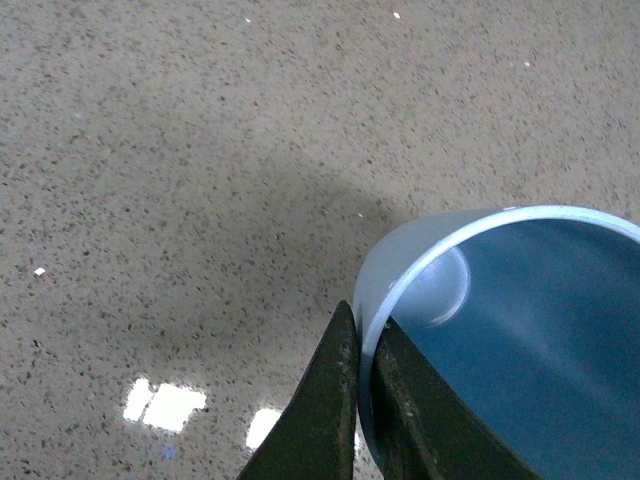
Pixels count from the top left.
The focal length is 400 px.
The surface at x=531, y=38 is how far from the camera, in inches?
11.4
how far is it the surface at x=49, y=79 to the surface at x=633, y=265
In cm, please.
25.6
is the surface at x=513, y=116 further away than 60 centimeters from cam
No
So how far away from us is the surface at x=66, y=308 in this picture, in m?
0.187
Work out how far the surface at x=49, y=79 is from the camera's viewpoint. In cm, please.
20.3
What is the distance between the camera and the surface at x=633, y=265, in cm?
9.4
